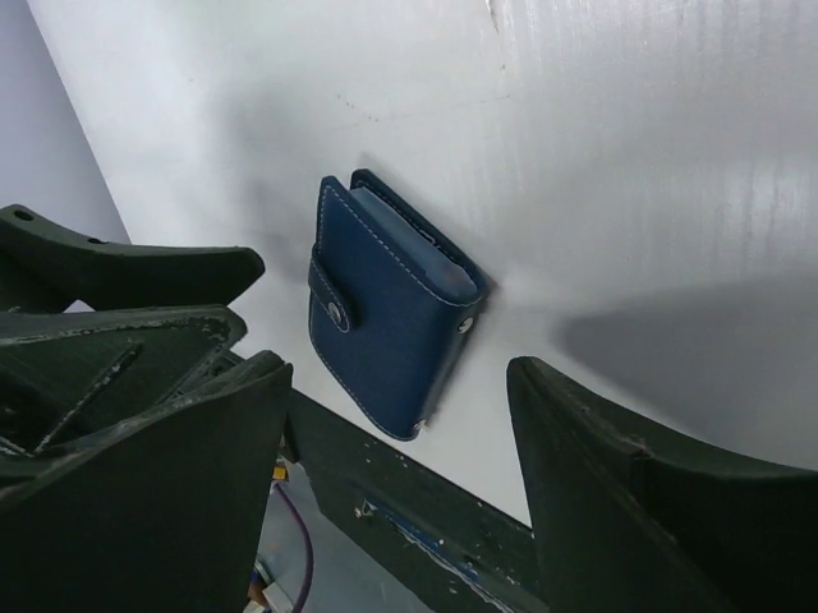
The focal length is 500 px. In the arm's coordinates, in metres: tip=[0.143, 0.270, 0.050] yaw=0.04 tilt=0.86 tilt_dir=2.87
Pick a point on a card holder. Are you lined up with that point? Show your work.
Card holder: pixel (399, 294)
Where the gripper would land if lowered vertically: (465, 327)
Offset right in the picture ≈ -0.024 m
Offset up in the picture ≈ 0.005 m
Picture right, in the arm's axes = (cos(yaw), sin(yaw)) = (cos(0.04), sin(0.04)) = (0.999, 0.040)
Picture up, in the arm's axes = (-sin(yaw), cos(yaw)) = (-0.040, 0.999)
Move = offset right × picture right + offset up × picture up = -0.024 × (0.999, 0.040) + 0.005 × (-0.040, 0.999) = (-0.024, 0.004) m
Target = tip + move = (0.143, 0.270) + (-0.024, 0.004) = (0.119, 0.274) m
Distance to move = √((-0.024)² + 0.004²) = 0.024 m
Lined up (within 0.02 m)? 0.024 ≥ 0.02, so no
